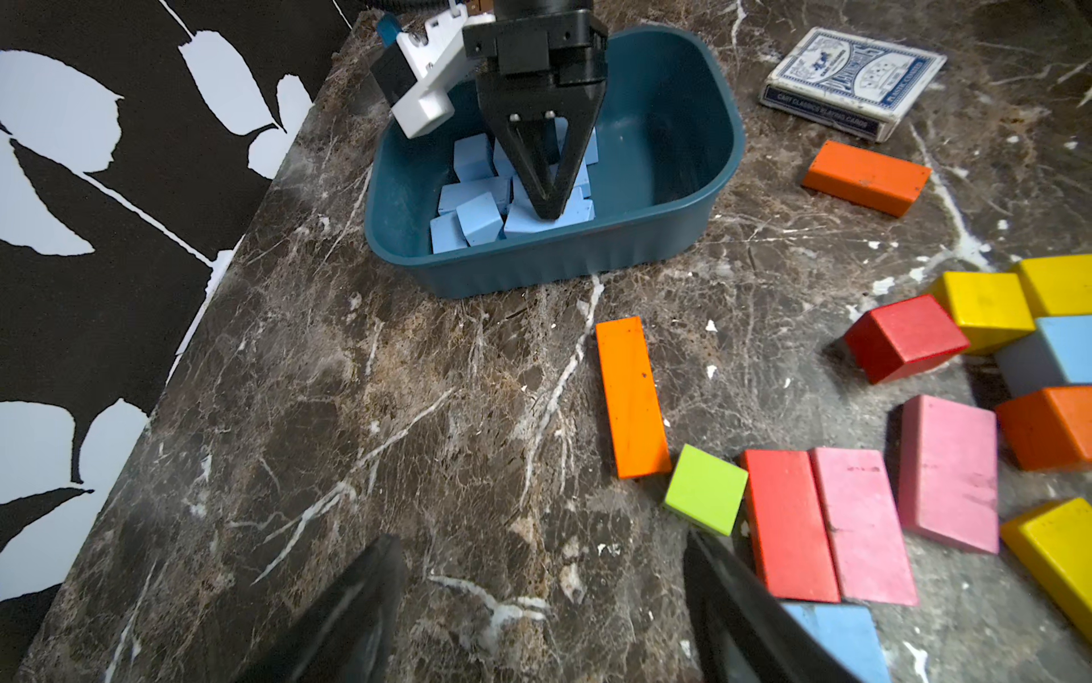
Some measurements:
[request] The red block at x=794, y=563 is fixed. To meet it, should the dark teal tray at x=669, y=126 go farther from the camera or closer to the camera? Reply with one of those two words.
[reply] closer
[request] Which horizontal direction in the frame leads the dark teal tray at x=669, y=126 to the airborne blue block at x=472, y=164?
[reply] left
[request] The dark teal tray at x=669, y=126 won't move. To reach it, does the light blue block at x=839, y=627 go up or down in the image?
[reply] up
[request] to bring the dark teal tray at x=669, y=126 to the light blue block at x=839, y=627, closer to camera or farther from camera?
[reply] closer
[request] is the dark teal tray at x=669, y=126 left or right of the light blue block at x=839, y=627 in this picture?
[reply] left
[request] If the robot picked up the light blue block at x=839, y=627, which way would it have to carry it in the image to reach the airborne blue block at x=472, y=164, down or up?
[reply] up
